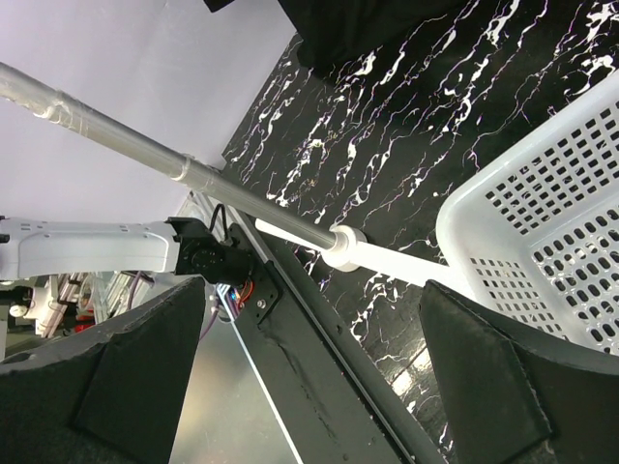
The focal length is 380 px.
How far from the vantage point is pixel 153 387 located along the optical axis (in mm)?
103

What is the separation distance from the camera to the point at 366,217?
50.8 cm

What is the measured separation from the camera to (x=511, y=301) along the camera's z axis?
0.985ft

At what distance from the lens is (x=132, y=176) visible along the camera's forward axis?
2.549 ft

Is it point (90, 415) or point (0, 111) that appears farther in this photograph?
point (0, 111)

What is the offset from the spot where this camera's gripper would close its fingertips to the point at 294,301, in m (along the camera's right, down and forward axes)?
(-0.026, 0.076, 0.407)

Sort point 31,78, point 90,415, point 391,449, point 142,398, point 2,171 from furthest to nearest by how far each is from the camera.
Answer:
point 2,171
point 391,449
point 31,78
point 142,398
point 90,415

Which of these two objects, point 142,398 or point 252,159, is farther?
point 252,159

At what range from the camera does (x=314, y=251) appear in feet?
1.825

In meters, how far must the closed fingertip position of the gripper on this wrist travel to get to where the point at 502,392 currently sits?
0.081

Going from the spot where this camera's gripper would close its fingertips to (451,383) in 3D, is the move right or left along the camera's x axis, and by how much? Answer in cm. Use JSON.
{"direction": "right", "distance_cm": 4.4}

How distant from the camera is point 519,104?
1.325 feet

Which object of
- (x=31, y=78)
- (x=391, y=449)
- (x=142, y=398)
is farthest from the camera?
(x=391, y=449)

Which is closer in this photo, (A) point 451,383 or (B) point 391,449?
(A) point 451,383

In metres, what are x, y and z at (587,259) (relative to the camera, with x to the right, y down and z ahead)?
(0.238, 0.020, 0.325)

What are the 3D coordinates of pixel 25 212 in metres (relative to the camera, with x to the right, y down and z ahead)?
(-0.554, -0.046, 0.721)

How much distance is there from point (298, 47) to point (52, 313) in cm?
121.0

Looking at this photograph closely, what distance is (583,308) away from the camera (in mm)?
319

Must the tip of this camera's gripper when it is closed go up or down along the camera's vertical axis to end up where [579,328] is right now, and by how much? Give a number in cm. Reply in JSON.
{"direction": "down", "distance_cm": 5.9}

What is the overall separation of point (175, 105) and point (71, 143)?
0.659ft

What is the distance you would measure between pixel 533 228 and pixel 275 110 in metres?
0.515

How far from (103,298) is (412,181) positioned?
958 millimetres

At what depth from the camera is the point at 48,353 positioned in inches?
3.04

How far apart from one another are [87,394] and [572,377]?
0.288 ft

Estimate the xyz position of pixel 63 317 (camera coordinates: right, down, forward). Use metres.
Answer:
(-0.884, 0.288, 1.325)

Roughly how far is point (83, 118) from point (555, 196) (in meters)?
0.378

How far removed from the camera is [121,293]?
0.983 metres
